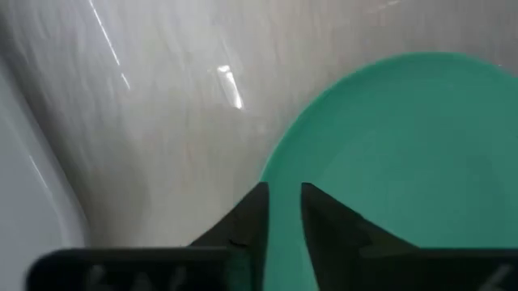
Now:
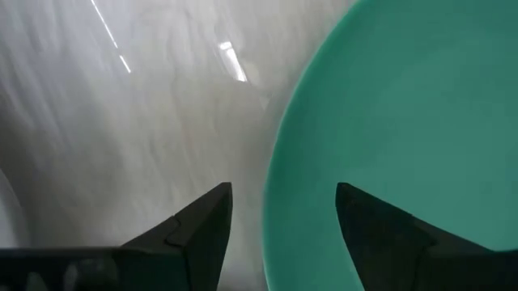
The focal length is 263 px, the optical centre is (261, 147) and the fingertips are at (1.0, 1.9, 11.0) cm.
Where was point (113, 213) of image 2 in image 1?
[142, 218]
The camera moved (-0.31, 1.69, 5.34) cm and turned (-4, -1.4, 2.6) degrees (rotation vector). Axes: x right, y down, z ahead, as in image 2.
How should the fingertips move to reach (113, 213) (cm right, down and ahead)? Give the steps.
Same point in image 1: (142, 218)
Lens distortion: small
With the camera's turn undone = (142, 218) rotated by (4, 1.4, -2.6) degrees = (154, 203)
Parallax in x = 154 − 113 = 41 px
Pixels from centre = 154 − 261 = -107 px
Depth = (focal length × move right − pixels from centre × move ahead) / parallax = (263 × (-0.31) − (-107) × 5.34) / 41 = (-81.53 − (-571.38)) / 41 = 489.85 / 41 = 11.9 cm
Right of the camera = (x − centre x) × depth / focal length = (113 − 261) × 11.9 / 263 = -6.7 cm
Down from the camera = (y − centre y) × depth / focal length = (213 − 147) × 11.9 / 263 = 3.0 cm
From the fingertips = (right, down, depth) − fingertips = (-6.7, 3.0, 11.9) − (1.0, 1.9, 11.0) = (-7.7, 1.1, 0.9) cm
Would closing now pinch that exact spot? no
